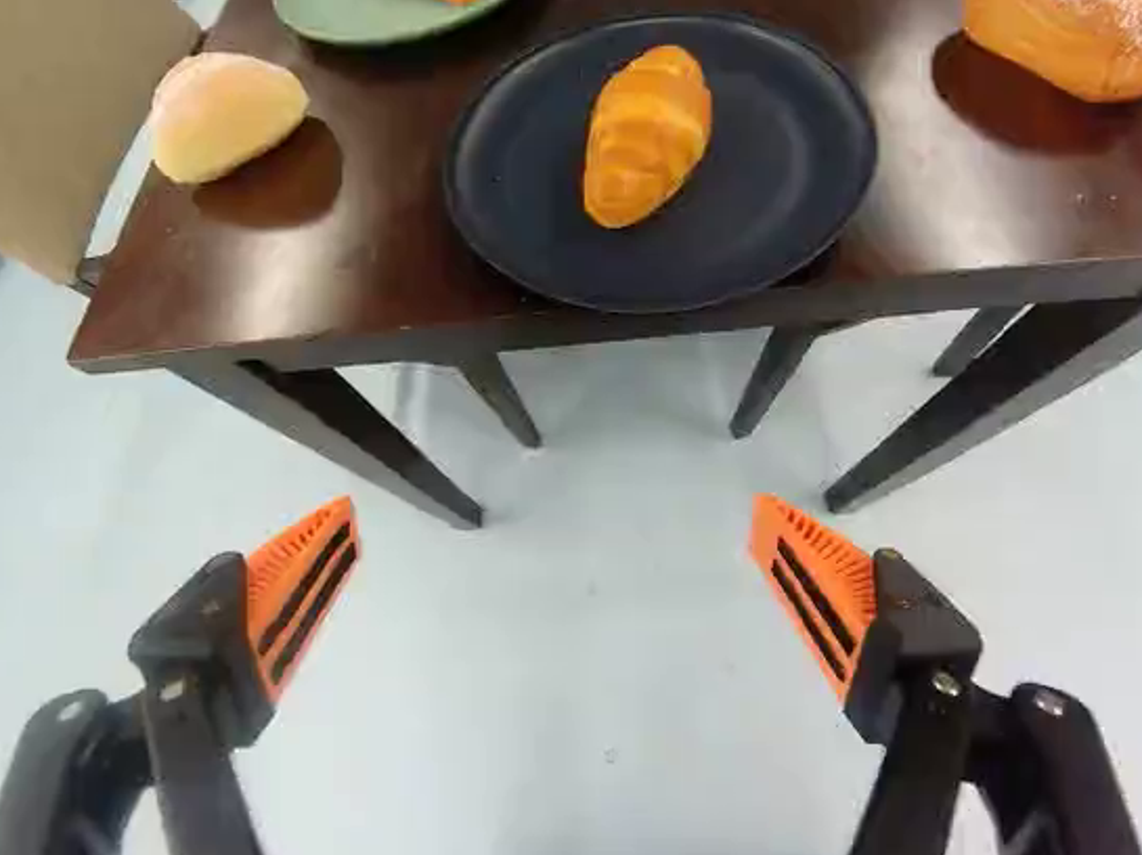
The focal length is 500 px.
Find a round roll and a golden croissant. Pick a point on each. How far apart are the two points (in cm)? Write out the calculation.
Round roll: at (225, 118), depth ≈ 30.3 cm
Golden croissant: at (650, 139), depth ≈ 25.8 cm
Difference across the image ≈ 25.5 cm
Depth difference = 30.3 - 25.8 = 4.5 cm
Total distance = sqrt(difference across the image^2 + depth difference^2) = sqrt(25.5^2 + 4.5^2) = 25.9 cm
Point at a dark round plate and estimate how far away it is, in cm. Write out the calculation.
Location: (786, 204)
Edge pixels: (443, 164), (874, 164)
Size in the image = 874 - 443 = 431 px
Physical size ≈ 23.3 cm
Depth = focal length * physical size / size in the image = 500 * 23.3 / 431 = 27.0 cm
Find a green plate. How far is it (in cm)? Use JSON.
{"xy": [336, 5], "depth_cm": 38.9}
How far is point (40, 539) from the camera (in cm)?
105.3
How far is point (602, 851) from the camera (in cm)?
70.7
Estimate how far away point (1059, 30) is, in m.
0.255
